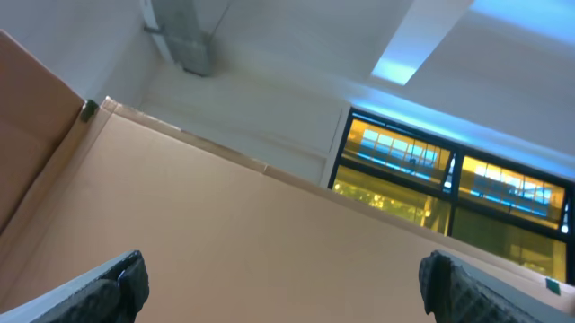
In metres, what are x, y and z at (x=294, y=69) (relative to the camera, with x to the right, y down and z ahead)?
(0.050, -0.810, 2.540)

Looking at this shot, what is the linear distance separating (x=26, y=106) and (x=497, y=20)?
254.4 cm

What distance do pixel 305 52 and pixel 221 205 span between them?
1989mm

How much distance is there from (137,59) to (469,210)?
335.0cm

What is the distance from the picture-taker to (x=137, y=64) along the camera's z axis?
7.934 ft

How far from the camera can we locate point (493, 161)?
298.5 cm

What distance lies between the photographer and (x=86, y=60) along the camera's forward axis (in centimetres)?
211.9

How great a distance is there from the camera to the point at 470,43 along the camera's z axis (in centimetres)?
214.2

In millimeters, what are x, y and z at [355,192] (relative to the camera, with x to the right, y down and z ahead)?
(636, 287, 2781)

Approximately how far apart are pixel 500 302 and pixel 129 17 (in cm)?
277.2

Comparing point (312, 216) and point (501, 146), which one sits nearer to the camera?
point (312, 216)

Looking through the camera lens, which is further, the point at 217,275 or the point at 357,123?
the point at 357,123

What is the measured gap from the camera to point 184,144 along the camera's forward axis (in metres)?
0.854

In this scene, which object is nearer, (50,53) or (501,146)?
(50,53)

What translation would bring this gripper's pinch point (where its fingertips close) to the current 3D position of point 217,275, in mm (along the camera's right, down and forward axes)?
(-185, 266, 670)

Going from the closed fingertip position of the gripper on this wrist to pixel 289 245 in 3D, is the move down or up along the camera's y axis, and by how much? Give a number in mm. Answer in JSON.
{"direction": "down", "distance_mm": 199}

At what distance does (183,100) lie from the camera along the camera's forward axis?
2.617 m

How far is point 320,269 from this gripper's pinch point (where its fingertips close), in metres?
0.769

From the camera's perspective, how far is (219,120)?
8.595 ft

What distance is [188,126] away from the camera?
2.571m

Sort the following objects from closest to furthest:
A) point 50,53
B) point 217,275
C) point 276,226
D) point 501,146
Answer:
point 217,275
point 276,226
point 50,53
point 501,146

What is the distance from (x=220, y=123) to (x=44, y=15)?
136.1 centimetres

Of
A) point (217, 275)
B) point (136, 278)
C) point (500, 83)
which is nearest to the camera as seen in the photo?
point (136, 278)

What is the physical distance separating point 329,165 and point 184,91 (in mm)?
1469

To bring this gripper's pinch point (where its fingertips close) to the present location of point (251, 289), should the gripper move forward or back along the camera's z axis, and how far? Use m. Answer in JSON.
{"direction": "forward", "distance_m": 0.674}

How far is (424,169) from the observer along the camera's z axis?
2913mm

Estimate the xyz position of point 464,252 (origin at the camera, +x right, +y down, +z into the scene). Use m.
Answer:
(0.542, 0.279, 0.892)
